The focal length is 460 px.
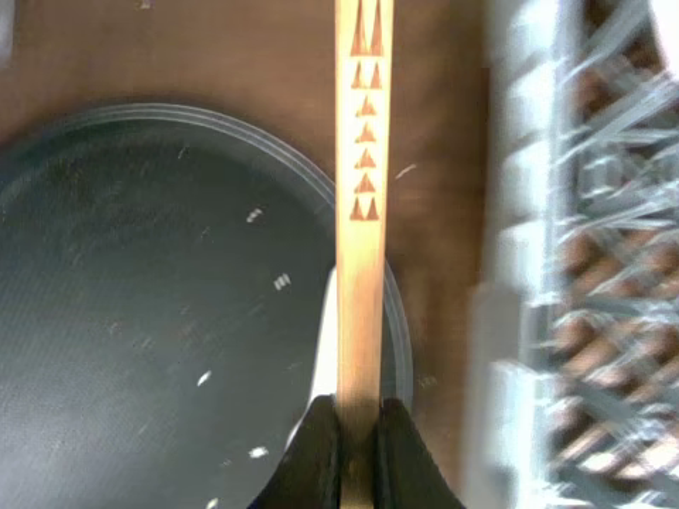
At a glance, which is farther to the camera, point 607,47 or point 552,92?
point 607,47

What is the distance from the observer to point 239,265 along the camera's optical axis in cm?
32.4

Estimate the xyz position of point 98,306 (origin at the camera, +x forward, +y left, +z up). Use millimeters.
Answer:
(336, 174, -37)

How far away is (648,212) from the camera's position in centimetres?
28.4

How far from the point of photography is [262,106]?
0.330 metres

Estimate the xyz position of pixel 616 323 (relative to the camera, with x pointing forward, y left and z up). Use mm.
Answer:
(293, -181, -45)

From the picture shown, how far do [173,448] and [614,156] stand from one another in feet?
1.170

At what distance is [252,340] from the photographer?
321 mm

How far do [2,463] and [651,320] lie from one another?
465 millimetres

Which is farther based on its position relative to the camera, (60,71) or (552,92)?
(60,71)

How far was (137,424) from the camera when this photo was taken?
329mm

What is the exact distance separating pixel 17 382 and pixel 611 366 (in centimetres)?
41.6

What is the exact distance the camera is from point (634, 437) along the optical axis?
28.8cm

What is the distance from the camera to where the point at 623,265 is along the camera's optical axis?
11.55 inches

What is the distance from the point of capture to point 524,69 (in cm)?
24.4

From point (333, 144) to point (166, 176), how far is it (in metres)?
0.122

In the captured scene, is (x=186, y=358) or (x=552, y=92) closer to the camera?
(x=552, y=92)

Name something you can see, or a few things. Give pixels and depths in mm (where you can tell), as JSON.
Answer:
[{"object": "grey dishwasher rack", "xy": [642, 283], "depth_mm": 292}, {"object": "wooden chopsticks", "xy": [362, 168]}]
